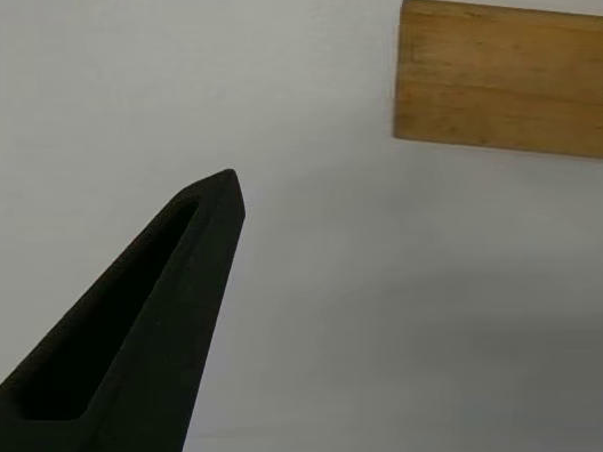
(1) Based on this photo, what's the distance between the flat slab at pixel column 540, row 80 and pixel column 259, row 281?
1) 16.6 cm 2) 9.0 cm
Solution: 2
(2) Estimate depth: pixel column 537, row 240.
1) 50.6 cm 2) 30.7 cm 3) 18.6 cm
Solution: 3
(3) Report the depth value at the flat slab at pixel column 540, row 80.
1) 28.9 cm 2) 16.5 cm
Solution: 2
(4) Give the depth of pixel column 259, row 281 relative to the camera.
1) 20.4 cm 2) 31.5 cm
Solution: 1
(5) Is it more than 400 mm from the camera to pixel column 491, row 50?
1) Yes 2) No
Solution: 2
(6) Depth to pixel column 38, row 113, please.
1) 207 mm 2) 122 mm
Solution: 1
